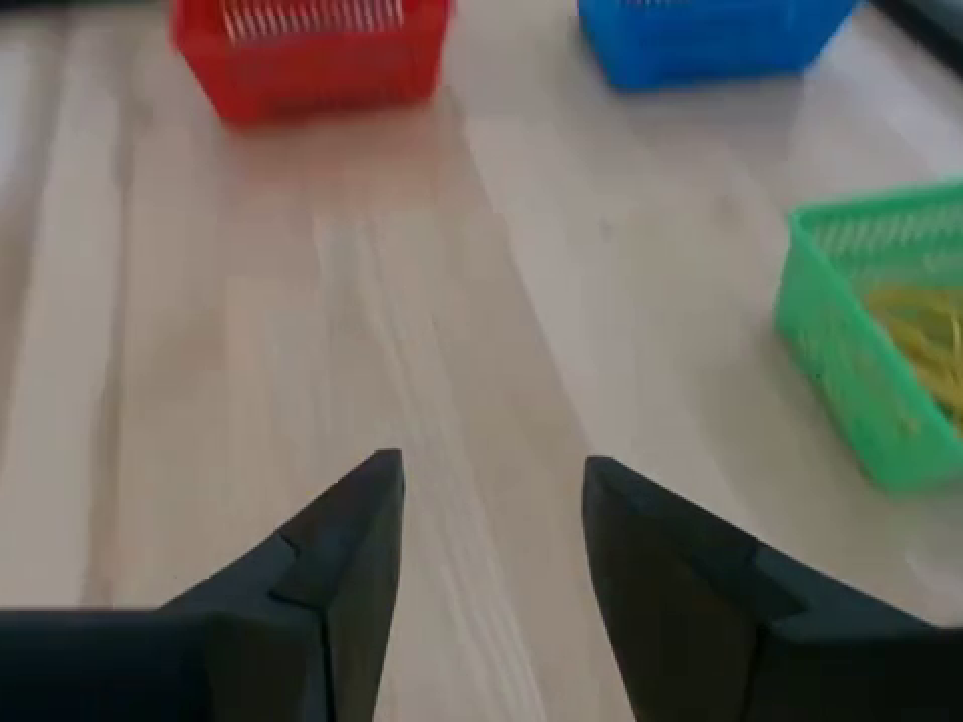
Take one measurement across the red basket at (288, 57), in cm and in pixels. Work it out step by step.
Real span ≈ 13.3 cm
Edges: (187, 62), (439, 62)
Apparent span = 439 - 187 = 252 px
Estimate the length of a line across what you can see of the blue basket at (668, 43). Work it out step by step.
Real span ≈ 13.4 cm
Edges: (592, 45), (825, 45)
Apparent span = 825 - 592 = 233 px
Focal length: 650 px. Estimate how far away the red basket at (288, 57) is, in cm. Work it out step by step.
Depth = focal length · real span / apparent span = 650 · 13.3 / 252 = 34.3 cm
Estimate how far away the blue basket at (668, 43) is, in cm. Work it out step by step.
Depth = focal length · real span / apparent span = 650 · 13.4 / 233 = 37.4 cm
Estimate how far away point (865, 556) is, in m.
0.23
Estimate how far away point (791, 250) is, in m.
0.26
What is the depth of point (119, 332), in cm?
30.1
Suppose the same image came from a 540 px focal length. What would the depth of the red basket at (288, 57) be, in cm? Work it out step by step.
Depth = focal length · real span / apparent span = 540 · 13.3 / 252 = 28.5 cm
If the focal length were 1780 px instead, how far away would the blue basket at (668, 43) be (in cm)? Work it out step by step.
Depth = focal length · real span / apparent span = 1780 · 13.4 / 233 = 102.4 cm
